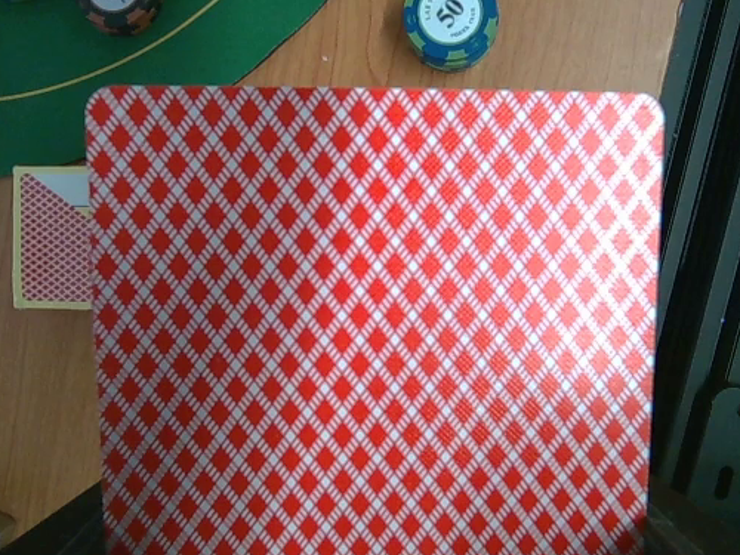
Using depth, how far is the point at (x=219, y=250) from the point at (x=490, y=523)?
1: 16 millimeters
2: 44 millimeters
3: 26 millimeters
2
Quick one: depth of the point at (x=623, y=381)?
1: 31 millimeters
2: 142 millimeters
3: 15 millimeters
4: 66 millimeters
4
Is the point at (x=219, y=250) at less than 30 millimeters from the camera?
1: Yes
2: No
2
